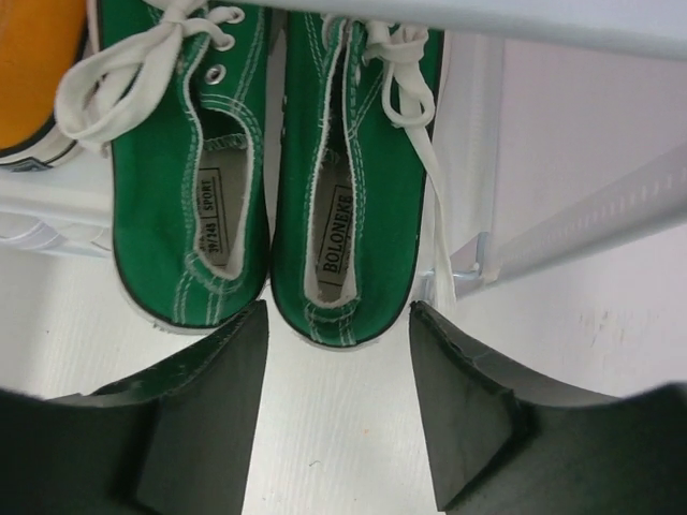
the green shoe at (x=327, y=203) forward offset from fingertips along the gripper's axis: 57 mm
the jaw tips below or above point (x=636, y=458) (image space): Above
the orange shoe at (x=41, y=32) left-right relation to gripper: Left
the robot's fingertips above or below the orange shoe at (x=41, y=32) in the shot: Below
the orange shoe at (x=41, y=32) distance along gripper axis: 129 mm
